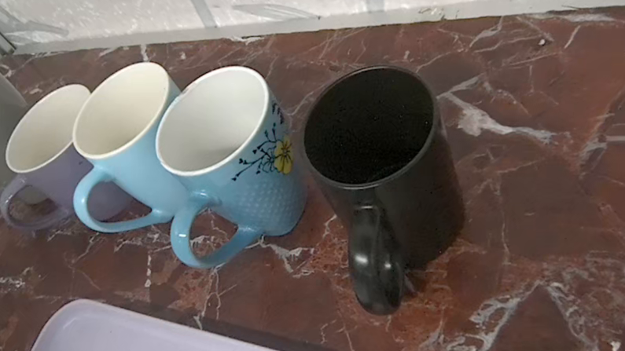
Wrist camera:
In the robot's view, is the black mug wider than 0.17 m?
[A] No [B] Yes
[A]

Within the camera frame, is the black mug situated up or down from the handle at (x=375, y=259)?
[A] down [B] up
[B]

